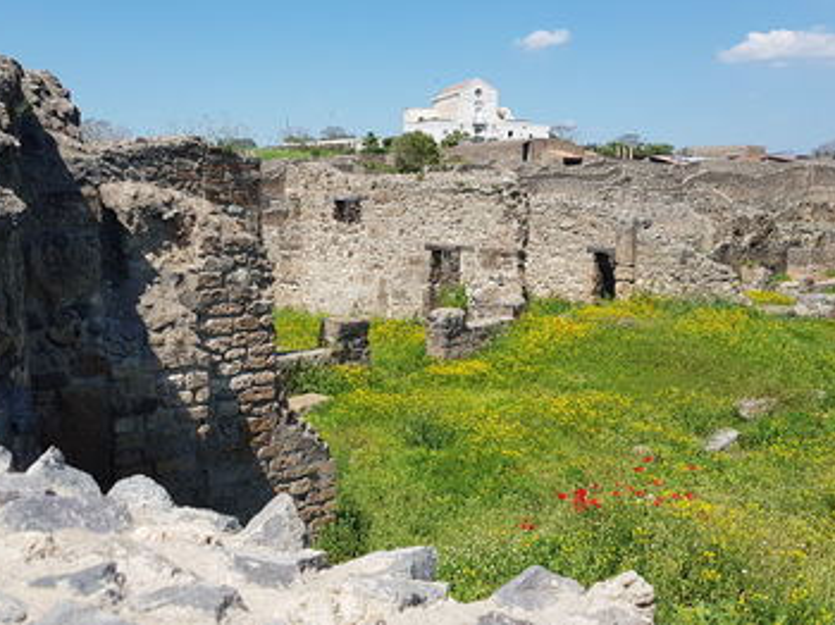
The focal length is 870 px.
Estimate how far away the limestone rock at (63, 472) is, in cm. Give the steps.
Endpoints: (45, 451), (99, 496)
Actual span ~ 27.9 cm
Span in the image = sqrt((99 - 45)**2 + (496 - 451)**2) = 70 px
Depth = focal length * actual span / span in the image = 870 * 27.9 / 70 = 346.8 cm
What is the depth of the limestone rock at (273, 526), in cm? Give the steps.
Endpoints: (239, 534), (307, 534)
Actual span ~ 26.2 cm
Span in the image = 307 - 239 = 68 px
Depth = focal length * actual span / span in the image = 870 * 26.2 / 68 = 335.2 cm
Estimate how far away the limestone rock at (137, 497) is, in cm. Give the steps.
Endpoints: (120, 479), (166, 511)
Actual span ~ 22.9 cm
Span in the image = sqrt((166 - 120)**2 + (511 - 479)**2) = 56 px
Depth = focal length * actual span / span in the image = 870 * 22.9 / 56 = 355.8 cm
